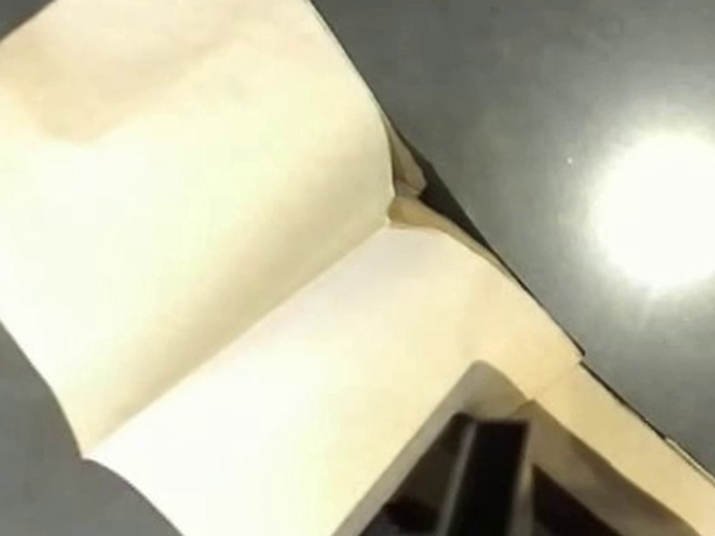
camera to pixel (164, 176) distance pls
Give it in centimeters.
42.3 centimeters
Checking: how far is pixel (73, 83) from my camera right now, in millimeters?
425 millimeters
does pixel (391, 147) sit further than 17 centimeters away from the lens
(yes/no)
yes
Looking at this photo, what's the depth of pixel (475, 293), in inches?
15.4 inches
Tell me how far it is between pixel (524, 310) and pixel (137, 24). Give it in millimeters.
147 millimeters
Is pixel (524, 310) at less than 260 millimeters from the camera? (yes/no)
no
